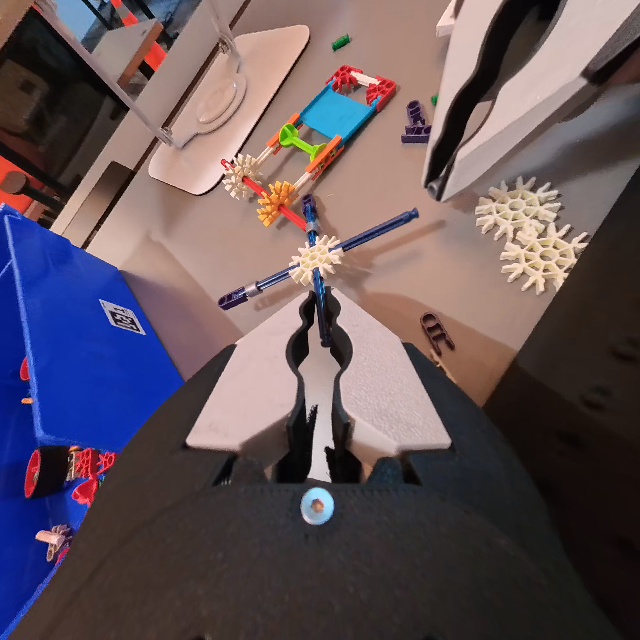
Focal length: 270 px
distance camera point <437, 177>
Around 0.147 meters.

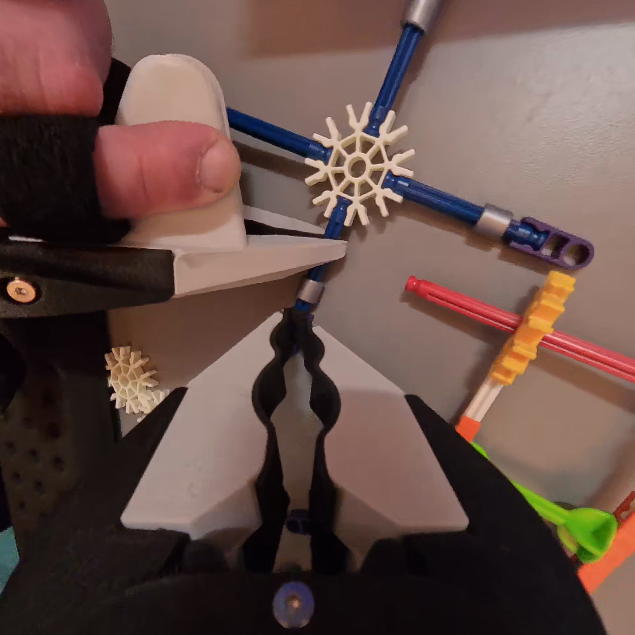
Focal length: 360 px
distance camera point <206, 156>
Around 0.096 meters.

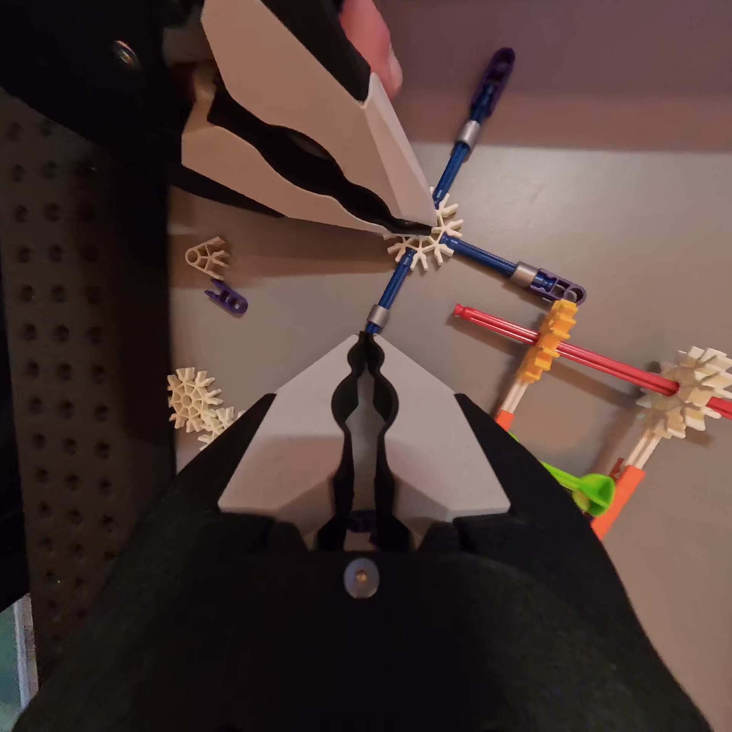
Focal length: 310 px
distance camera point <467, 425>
Around 0.084 meters.

